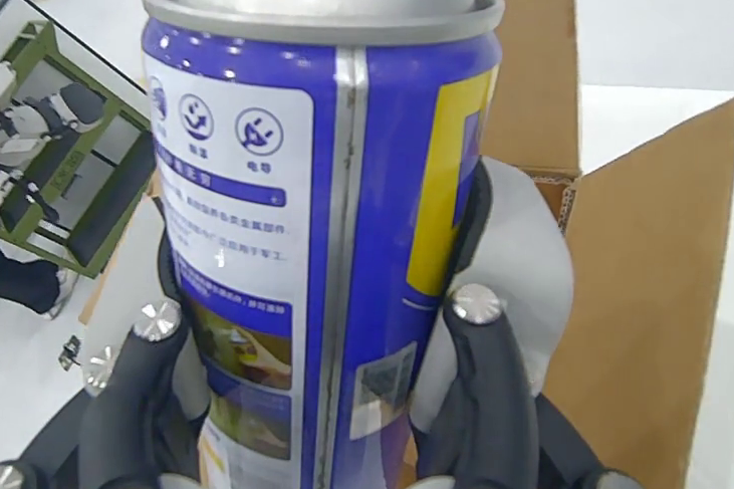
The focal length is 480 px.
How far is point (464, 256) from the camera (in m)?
0.09
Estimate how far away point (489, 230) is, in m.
0.09
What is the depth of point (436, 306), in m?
0.10
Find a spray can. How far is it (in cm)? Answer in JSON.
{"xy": [321, 51], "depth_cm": 6.7}
